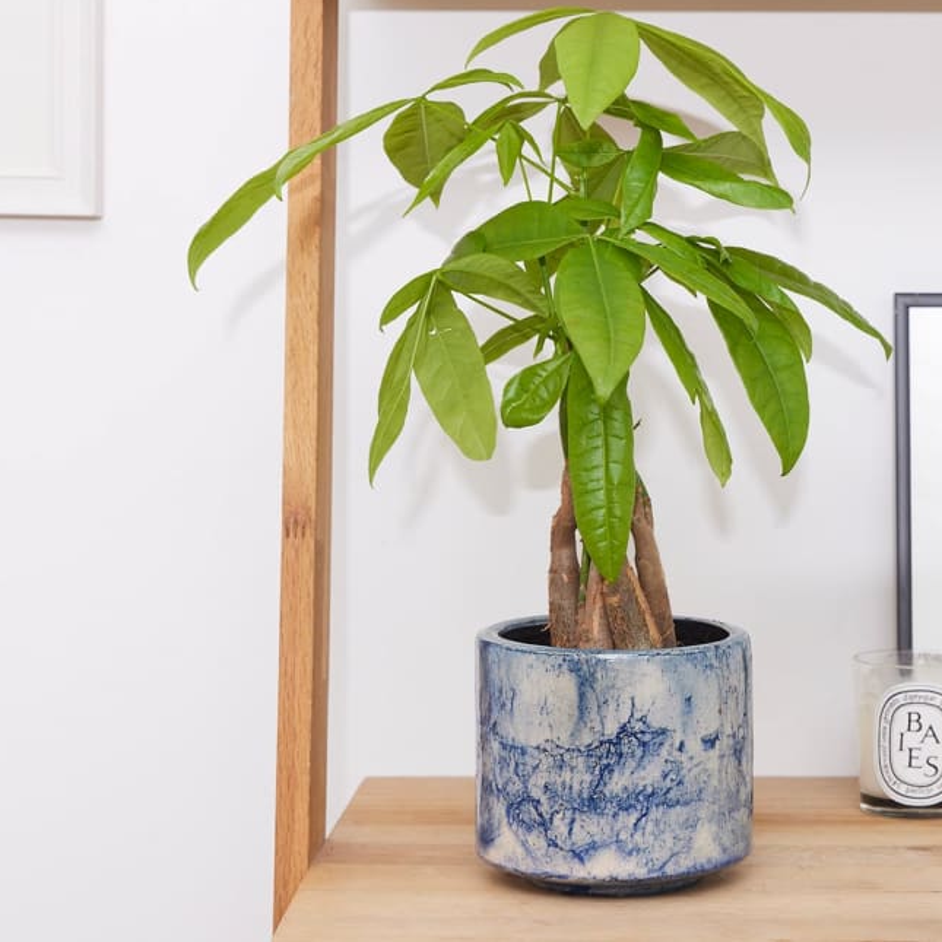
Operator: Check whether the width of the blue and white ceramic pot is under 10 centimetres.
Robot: Nope
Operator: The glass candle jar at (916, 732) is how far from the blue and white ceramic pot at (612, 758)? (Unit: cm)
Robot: 21.1 centimetres
